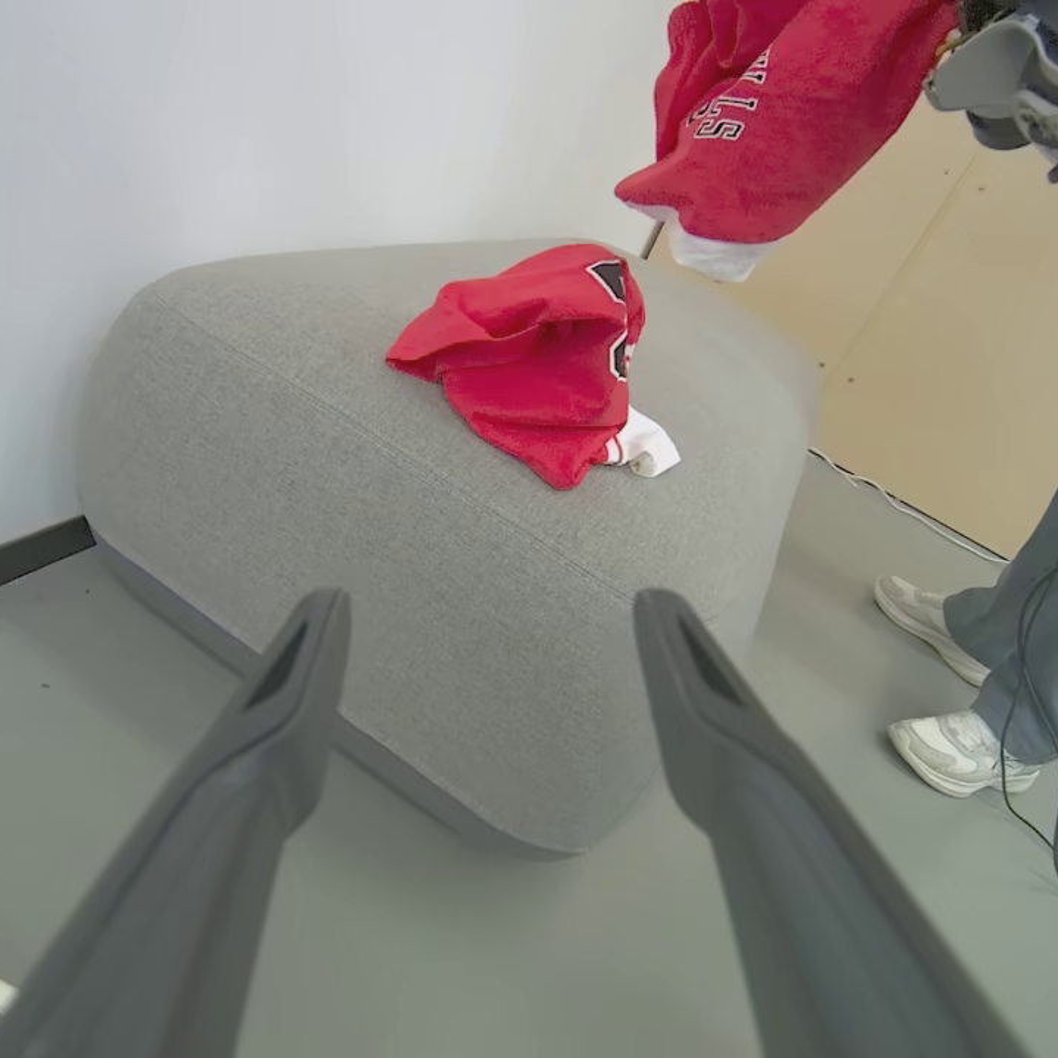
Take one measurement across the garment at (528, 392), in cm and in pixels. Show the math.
Actual size ≈ 14.1 cm
Edge pixels: (502, 273), (549, 484)
Size in pixels = sqrt((549 - 502)^2 + (484 - 273)^2) = 216 px
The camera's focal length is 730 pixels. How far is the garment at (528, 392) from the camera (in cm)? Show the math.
Distance from the camera = focal length * actual size / size in pixels = 730 * 14.1 / 216 = 47.7 cm
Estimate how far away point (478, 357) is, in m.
0.48
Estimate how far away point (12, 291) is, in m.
0.52
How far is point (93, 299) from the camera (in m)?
0.58
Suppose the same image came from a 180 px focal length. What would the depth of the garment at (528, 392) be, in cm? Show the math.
Distance from the camera = focal length * actual size / size in pixels = 180 * 14.1 / 216 = 11.8 cm
